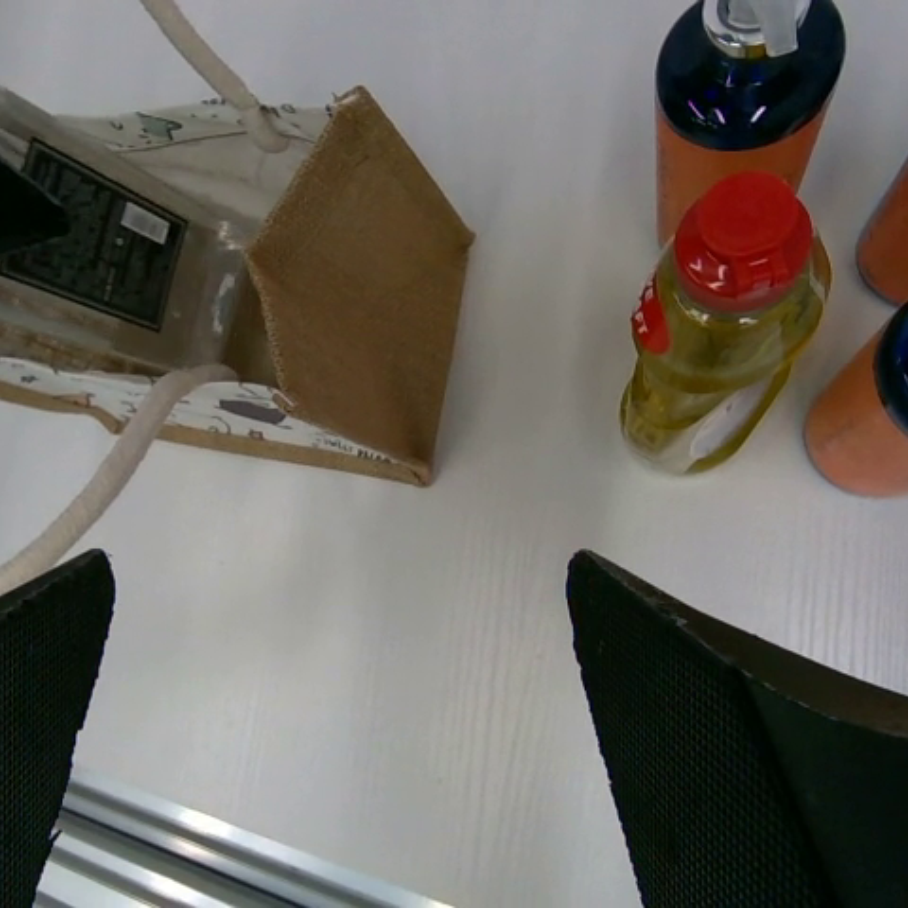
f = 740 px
Prompt: Compute the lateral displacement of the red cap from the center of the fingertips. Give it in centimetres.
Response: 9.0 centimetres right.

Prompt: How far is the blue-capped bottle at pixel (748,67) displaced sideways from the gripper fingers (centimetres)?
Response: 12.2 centimetres right.

Prompt: Is the bag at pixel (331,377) positioned less than 20 centimetres from the arm's fingertips? Answer yes or no.
Response: Yes.

Prompt: Given the gripper's current pointing direction, how far ahead of the fingertips is the blue-capped bottle at pixel (748,67) (centimetres)?
Response: 15.0 centimetres.

Prompt: if the hand moves 20 centimetres straight ahead, does it still fall short of the red cap
Answer yes or no.
Response: No.

